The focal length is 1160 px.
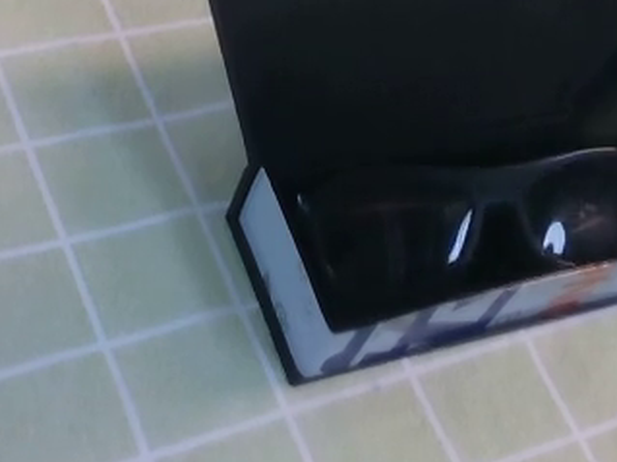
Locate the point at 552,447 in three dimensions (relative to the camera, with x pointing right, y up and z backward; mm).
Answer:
(80, -71, -385)

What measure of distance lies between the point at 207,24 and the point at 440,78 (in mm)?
101

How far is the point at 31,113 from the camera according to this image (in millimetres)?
404

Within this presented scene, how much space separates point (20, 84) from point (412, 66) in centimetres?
13.7

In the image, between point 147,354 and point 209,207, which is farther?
point 209,207

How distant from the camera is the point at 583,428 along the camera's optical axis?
39.2 cm

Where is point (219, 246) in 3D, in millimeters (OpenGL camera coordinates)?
(-30, -5, -394)

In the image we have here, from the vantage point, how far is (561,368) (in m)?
0.402

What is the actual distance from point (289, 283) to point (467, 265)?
57 millimetres

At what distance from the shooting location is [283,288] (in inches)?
14.66

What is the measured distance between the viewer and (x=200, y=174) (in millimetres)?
407

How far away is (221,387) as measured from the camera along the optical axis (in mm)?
367

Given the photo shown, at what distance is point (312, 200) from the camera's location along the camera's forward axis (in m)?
0.365

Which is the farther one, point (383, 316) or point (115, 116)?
point (115, 116)

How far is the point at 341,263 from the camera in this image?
1.174ft

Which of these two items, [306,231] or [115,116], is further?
[115,116]

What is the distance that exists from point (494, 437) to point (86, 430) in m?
0.132
